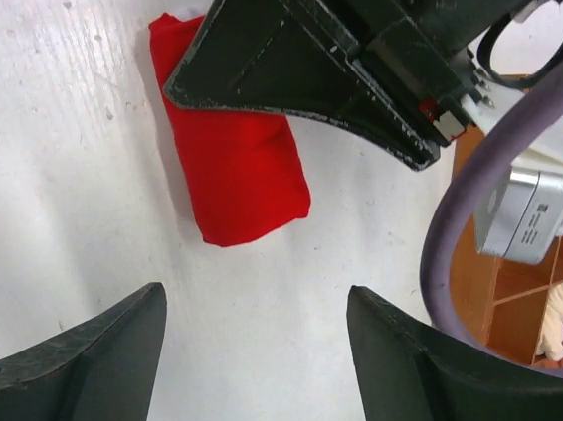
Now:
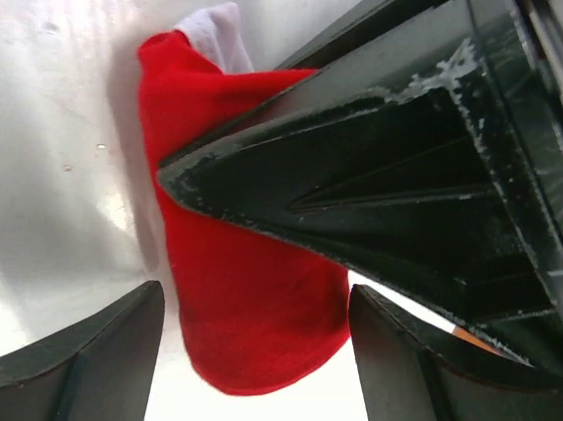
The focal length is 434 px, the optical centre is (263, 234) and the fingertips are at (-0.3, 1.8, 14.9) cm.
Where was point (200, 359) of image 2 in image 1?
[209, 230]
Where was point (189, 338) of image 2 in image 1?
[199, 214]
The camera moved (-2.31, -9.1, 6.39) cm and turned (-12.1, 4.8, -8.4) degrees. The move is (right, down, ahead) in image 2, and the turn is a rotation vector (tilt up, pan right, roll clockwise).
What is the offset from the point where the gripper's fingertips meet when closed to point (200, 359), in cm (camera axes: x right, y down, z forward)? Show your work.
In image 1: (209, 230)
Lens distortion: small
Corrected for the turn = (209, 230) rotated by (12.1, -4.8, 8.4) degrees = (178, 125)
Parallax in y = 125 - 359 = -234 px
Pixels from centre = 125 - 234 = -109 px
Depth = (focal length * move down - pixels from centre * move ahead) / parallax = (434 * (-9.1) - (-109) * 6.39) / (-234) = (-3949.4 - (-696.51)) / (-234) = -3252.89 / (-234) = 13.9 cm
Right of the camera = (x - centre x) * depth / focal length = (200 - 263) * 13.9 / 434 = -2.0 cm
Down from the camera = (y - centre y) * depth / focal length = (359 - 234) * 13.9 / 434 = 4.0 cm
From the fingertips = (right, down, depth) - fingertips = (-2.0, 4.0, 13.9) - (-0.3, 1.8, 14.9) = (-1.7, 2.2, -1.0) cm
If I closed now, would that point be between the fingertips? yes
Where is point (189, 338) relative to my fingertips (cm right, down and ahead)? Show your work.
In image 1: (199, 214)
Lens distortion: small
Corrected for the turn = (199, 214) rotated by (12.1, -4.8, 8.4) degrees = (169, 106)
Parallax in y = 106 - 338 = -232 px
Pixels from centre = 106 - 234 = -128 px
Depth = (focal length * move down - pixels from centre * move ahead) / parallax = (434 * (-9.1) - (-128) * 6.39) / (-232) = (-3949.4 - (-817.92)) / (-232) = -3131.48 / (-232) = 13.5 cm
Right of the camera = (x - centre x) * depth / focal length = (189 - 263) * 13.5 / 434 = -2.3 cm
Down from the camera = (y - centre y) * depth / focal length = (338 - 234) * 13.5 / 434 = 3.2 cm
From the fingertips = (right, down, depth) - fingertips = (-2.3, 3.2, 13.5) - (-0.3, 1.8, 14.9) = (-2.0, 1.4, -1.4) cm
If I closed now, would that point be between the fingertips? maybe
